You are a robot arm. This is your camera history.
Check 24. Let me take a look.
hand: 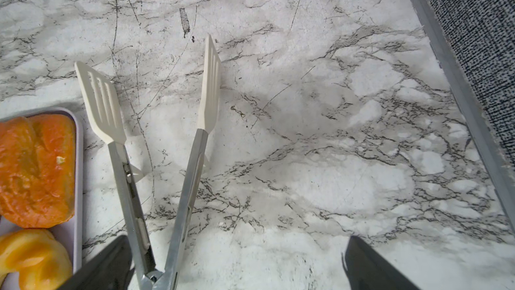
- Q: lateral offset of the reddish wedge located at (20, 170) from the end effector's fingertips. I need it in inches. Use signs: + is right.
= -7.9
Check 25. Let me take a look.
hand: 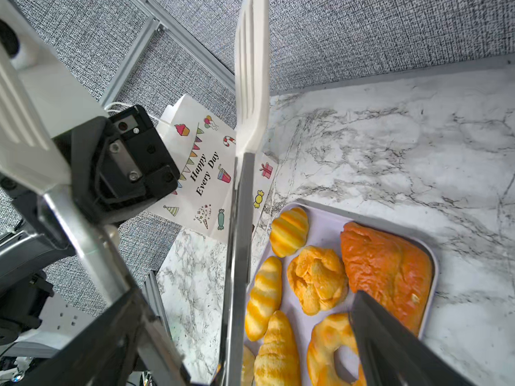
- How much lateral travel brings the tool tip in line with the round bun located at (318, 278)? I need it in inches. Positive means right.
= 3.9
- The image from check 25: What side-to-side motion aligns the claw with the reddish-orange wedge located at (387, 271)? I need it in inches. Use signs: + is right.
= 6.5
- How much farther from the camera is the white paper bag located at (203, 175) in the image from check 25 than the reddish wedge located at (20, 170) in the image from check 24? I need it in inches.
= 9.5
